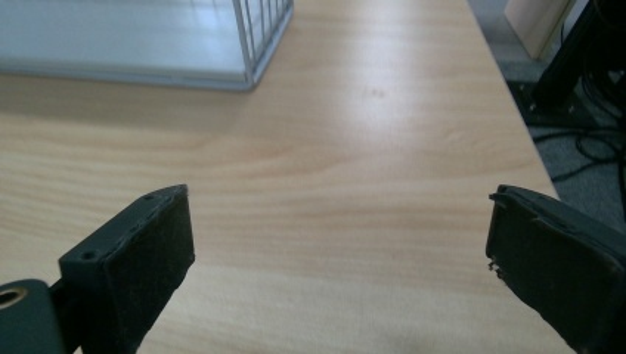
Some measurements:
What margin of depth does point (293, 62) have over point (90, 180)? approx. 8.1 cm
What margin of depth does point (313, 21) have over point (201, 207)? approx. 14.4 cm
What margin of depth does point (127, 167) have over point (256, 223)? approx. 2.8 cm
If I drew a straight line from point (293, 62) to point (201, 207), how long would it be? approx. 15.1 cm
